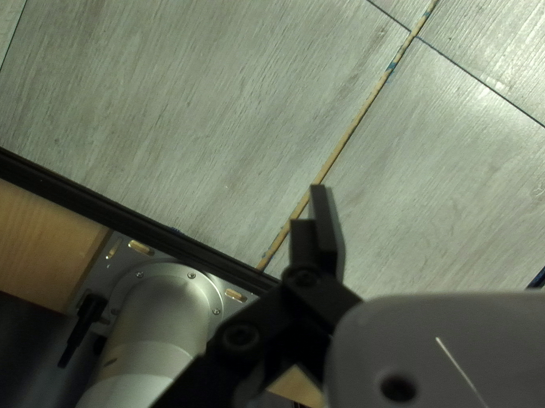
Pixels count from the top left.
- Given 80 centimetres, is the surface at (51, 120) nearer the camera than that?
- Yes.
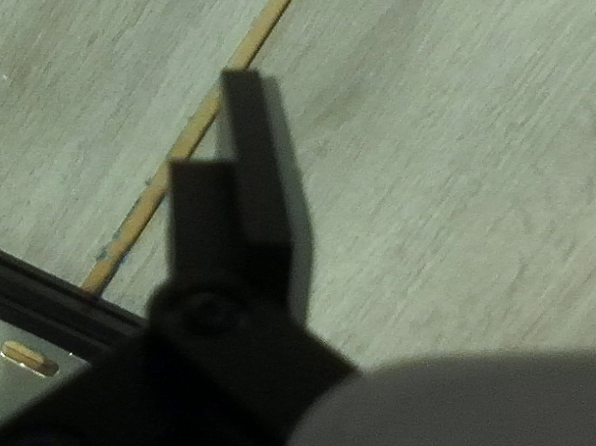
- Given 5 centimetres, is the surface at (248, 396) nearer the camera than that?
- No.
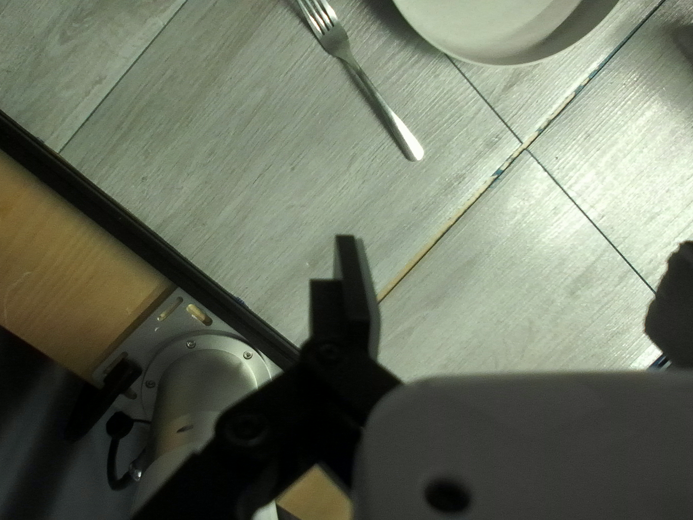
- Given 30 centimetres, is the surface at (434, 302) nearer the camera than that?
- No.
